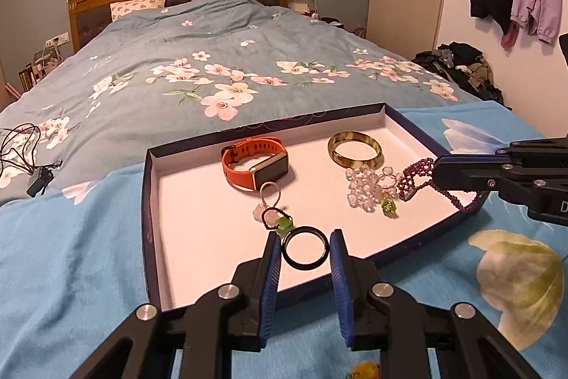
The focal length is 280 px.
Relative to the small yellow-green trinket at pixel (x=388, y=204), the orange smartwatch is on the left in the image.
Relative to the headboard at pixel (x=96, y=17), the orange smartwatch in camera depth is closer.
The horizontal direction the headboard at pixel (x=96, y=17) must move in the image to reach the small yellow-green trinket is right.
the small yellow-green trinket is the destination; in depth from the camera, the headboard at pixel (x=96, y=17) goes closer
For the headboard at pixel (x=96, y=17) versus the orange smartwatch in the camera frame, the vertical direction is up.
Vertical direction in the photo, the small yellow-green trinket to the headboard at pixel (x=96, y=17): up.
